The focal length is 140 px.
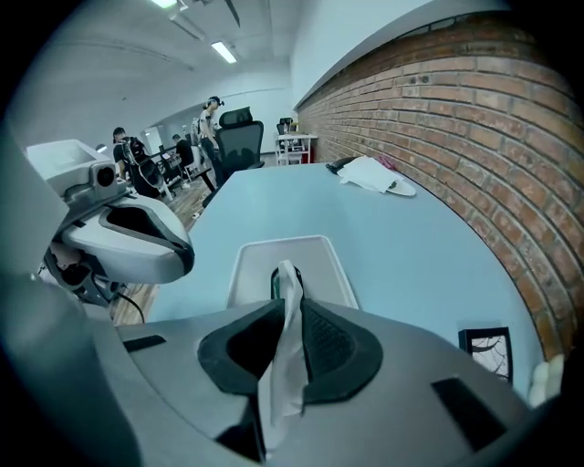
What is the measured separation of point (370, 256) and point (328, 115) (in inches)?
68.95

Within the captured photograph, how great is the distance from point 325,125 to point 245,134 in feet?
3.261

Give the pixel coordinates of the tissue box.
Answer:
[324, 269]

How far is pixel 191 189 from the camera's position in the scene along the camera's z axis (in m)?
2.581

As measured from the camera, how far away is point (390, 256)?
20.8 cm

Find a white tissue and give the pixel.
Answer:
(281, 384)

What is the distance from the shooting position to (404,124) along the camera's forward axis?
42.6 centimetres

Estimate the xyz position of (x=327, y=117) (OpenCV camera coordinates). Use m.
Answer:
(0.377, -1.353, 1.308)

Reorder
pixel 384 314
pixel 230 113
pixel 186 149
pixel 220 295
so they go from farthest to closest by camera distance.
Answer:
pixel 186 149 > pixel 230 113 > pixel 220 295 > pixel 384 314

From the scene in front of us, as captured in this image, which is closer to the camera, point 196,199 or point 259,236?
point 259,236

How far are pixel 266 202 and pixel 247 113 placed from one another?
1.221m

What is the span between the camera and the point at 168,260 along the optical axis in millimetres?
67

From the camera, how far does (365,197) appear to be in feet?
1.181

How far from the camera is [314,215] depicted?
0.997 feet

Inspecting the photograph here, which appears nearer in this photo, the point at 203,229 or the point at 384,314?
the point at 384,314

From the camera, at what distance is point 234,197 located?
40.4 centimetres

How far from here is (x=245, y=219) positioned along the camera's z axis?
1.019 ft

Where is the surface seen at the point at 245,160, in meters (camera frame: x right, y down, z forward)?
(-0.483, -0.710, 1.207)

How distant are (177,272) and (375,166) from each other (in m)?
0.601
